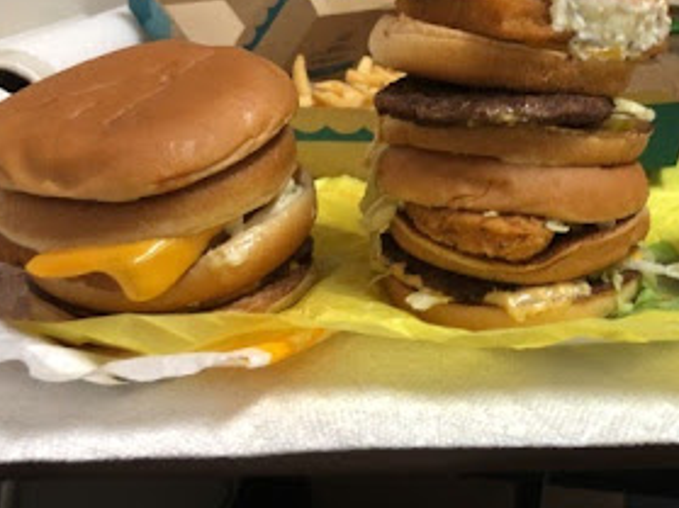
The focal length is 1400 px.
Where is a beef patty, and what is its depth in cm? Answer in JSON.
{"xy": [487, 105], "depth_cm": 45.8}
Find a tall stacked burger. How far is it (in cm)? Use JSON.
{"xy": [519, 93], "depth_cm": 46.6}
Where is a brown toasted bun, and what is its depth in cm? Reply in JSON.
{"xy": [132, 122], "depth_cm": 44.3}
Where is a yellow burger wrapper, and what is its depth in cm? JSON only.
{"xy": [385, 319], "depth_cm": 46.8}
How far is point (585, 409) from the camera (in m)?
0.43
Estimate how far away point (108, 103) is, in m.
0.46
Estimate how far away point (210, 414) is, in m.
0.43
